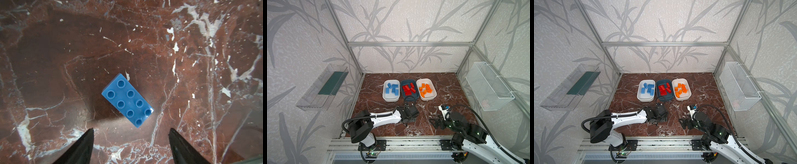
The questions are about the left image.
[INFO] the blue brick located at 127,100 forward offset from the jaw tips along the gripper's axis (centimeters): 3
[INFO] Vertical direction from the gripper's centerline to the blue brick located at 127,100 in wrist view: up
